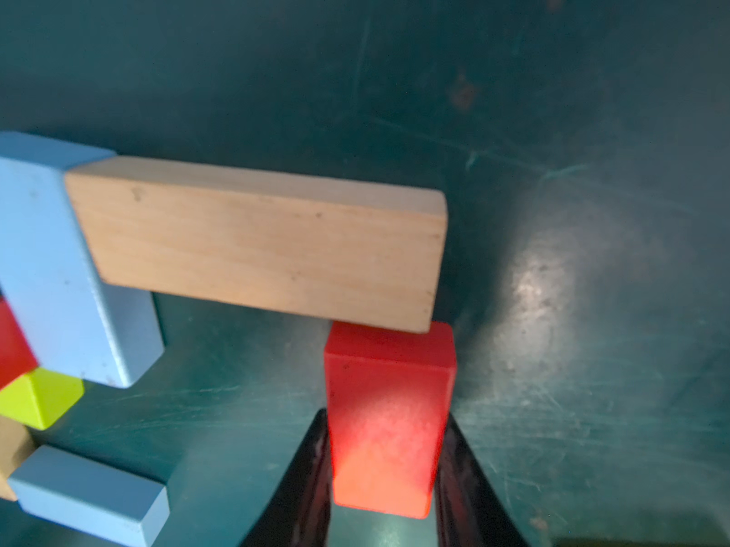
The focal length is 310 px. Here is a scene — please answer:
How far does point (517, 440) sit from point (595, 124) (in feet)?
0.273

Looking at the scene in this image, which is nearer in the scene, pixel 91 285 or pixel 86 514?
pixel 91 285

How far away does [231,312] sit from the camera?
3.50 inches

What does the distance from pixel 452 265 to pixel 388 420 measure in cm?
3.7

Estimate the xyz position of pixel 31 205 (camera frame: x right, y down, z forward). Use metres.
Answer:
(-0.069, -0.013, 0.064)

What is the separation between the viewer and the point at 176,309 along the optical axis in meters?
0.092

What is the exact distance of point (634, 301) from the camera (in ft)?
0.228

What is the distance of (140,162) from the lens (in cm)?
6.7

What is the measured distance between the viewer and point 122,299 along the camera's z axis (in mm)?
80

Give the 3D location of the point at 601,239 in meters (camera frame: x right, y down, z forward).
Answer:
(0.050, -0.007, 0.065)

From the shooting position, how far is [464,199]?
0.214 ft

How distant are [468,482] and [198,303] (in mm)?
81

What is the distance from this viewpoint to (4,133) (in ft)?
0.237

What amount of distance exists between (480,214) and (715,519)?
0.123m

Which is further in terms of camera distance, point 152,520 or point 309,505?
point 152,520

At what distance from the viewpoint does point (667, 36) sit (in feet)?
0.161

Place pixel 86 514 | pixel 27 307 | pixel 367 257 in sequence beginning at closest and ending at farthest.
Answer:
pixel 367 257 < pixel 27 307 < pixel 86 514
